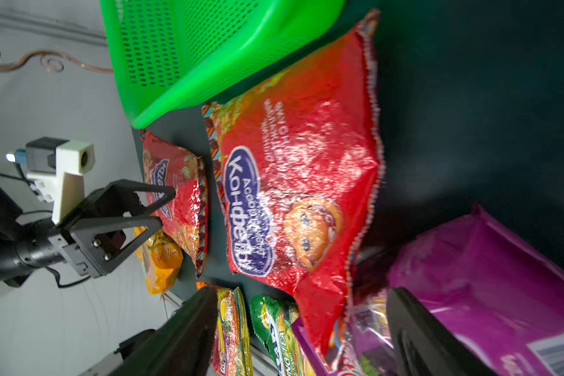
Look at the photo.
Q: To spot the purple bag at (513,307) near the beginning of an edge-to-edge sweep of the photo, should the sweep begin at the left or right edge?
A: Right.
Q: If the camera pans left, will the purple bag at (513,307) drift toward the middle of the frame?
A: No.
